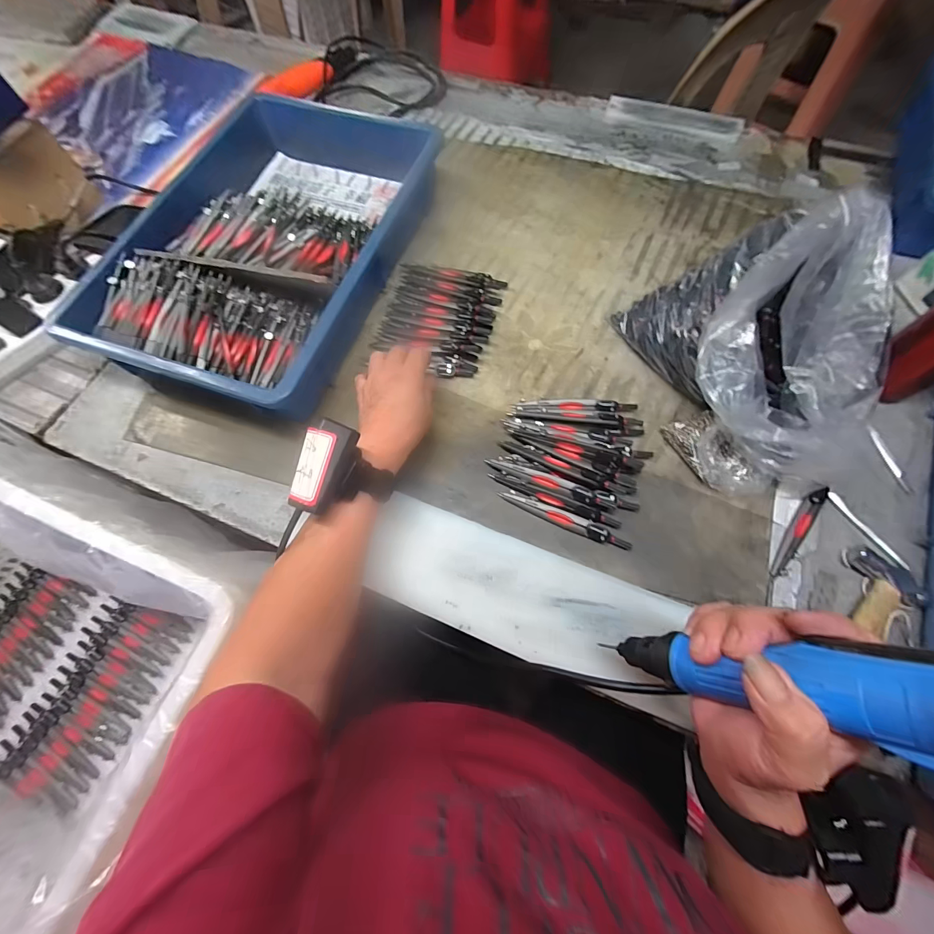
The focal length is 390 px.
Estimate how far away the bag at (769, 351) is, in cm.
34.6
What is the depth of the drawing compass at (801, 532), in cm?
37.3
